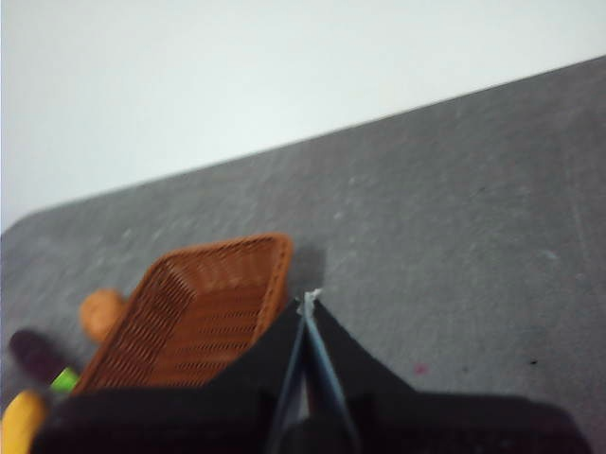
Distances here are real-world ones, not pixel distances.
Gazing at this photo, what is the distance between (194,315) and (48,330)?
26.1cm

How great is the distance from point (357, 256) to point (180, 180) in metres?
0.49

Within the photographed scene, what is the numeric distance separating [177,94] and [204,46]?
0.353 ft

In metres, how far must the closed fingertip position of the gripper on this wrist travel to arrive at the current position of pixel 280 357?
0.04

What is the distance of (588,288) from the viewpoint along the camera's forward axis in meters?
0.37

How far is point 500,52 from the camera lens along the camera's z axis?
2.202ft

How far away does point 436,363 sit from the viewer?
37.0 centimetres

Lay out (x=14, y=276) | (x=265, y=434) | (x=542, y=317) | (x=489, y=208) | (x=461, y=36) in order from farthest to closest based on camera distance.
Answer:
1. (x=14, y=276)
2. (x=461, y=36)
3. (x=489, y=208)
4. (x=542, y=317)
5. (x=265, y=434)

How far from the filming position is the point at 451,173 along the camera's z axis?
0.57m

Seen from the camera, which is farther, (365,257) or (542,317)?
(365,257)

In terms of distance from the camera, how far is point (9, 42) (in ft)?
2.49

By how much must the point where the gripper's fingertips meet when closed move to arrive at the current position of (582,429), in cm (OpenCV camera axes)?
(18.9, 11.6, 16.2)

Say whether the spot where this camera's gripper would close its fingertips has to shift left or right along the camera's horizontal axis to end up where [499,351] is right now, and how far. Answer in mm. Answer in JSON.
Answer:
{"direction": "right", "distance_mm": 158}

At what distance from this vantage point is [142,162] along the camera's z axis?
88.7 cm

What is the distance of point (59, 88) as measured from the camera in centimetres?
80.4

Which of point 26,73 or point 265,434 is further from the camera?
point 26,73

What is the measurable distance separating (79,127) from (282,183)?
0.46m

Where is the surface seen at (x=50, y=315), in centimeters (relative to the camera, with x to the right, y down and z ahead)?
(-39.1, 13.6, 64.6)

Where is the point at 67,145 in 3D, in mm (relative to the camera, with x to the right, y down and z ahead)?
(-498, -166, 881)

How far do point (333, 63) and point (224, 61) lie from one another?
187mm

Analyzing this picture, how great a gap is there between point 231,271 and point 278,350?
1.436 ft

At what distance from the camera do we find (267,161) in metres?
0.79

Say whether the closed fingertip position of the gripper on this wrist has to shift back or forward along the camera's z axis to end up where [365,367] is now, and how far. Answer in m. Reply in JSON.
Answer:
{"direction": "back", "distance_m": 0.045}

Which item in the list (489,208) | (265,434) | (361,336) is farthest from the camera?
(489,208)

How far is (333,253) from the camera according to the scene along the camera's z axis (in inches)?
20.73

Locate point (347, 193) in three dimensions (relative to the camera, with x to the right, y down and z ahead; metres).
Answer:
(0.054, -0.047, 0.618)
